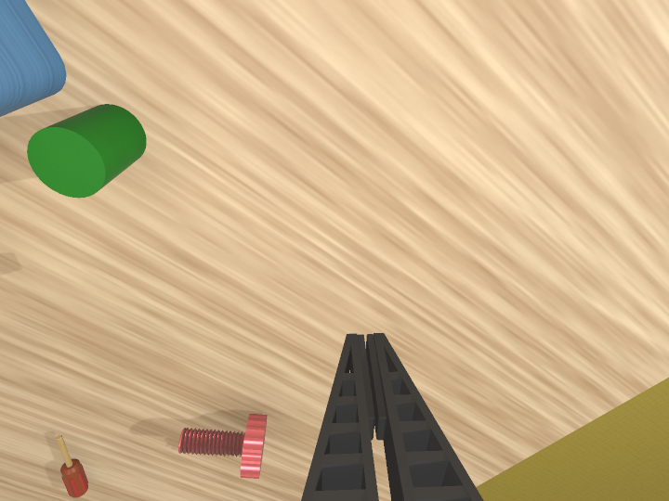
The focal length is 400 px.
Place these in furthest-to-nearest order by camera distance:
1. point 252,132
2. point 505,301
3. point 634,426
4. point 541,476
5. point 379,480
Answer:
point 541,476 → point 634,426 → point 379,480 → point 505,301 → point 252,132

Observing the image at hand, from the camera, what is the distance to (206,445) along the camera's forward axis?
1.046 feet

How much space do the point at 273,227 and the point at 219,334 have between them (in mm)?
102

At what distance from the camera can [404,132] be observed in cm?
22.2

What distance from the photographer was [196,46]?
19.8 cm

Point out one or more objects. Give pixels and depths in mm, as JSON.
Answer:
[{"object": "screwdriver", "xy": [72, 472], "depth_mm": 364}, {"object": "cylinder", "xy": [86, 149], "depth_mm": 175}, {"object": "bolt", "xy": [230, 443], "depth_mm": 323}]

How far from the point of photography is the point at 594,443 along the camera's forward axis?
1586 millimetres

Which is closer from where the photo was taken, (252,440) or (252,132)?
(252,132)

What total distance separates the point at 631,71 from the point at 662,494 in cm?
239.9

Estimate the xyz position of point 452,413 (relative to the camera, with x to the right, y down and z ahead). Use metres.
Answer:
(0.105, 0.145, 0.352)

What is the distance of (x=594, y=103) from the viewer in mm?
216

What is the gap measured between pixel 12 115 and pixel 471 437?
421mm

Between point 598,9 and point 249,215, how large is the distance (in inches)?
8.36

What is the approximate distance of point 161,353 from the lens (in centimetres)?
30.7

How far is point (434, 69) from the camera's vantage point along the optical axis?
0.675 ft

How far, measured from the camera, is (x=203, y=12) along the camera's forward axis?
0.191m

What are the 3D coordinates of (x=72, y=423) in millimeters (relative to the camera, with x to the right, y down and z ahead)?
(-230, 152, 349)

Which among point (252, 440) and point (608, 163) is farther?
point (252, 440)
